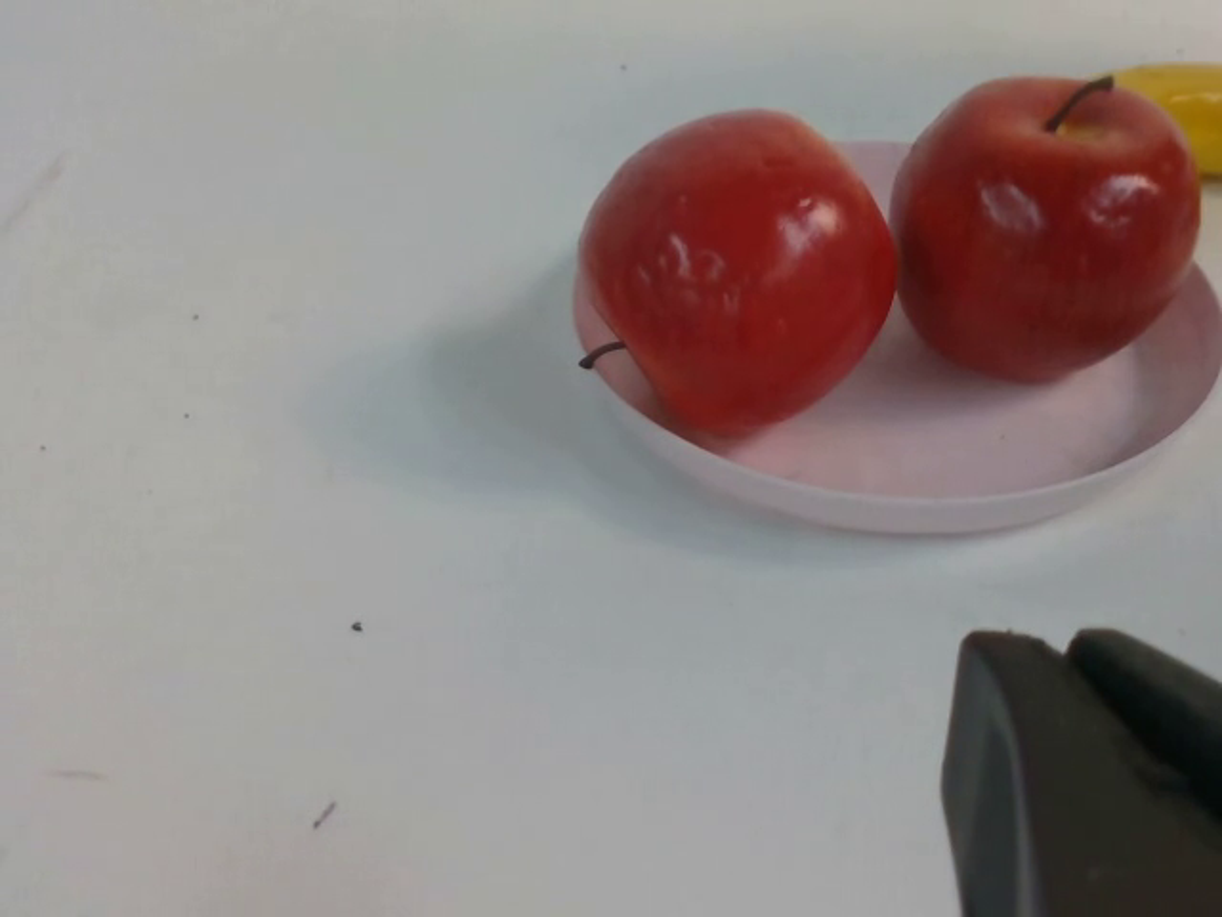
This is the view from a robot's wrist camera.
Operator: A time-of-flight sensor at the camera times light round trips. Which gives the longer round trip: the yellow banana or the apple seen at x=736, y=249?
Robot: The yellow banana.
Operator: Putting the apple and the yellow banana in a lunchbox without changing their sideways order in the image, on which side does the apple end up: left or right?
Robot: Left.
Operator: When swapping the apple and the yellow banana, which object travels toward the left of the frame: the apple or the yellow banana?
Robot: The yellow banana.
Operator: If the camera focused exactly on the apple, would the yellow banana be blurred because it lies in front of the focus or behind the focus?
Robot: Behind the focus.
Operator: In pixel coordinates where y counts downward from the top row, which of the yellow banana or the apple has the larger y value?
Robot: The apple.
